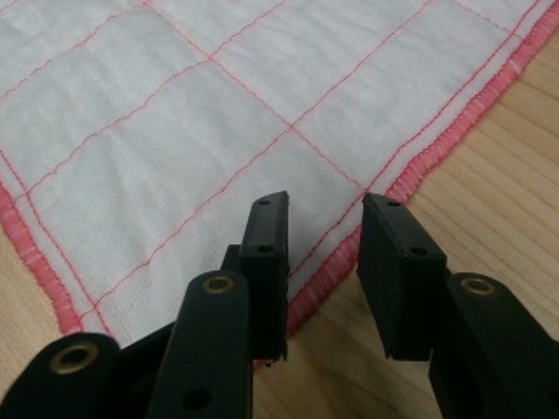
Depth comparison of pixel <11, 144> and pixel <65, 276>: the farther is pixel <11, 144>.
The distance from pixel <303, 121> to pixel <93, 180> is 7.5 cm.
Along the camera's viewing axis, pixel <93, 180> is 13.0 cm out.
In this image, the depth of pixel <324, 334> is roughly 10.4 cm.
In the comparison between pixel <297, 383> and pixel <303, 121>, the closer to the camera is pixel <297, 383>.
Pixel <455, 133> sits 13.1 cm from the camera.
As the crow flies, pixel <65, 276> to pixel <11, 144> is 6.0 cm.
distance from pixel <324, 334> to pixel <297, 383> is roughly 1.4 cm
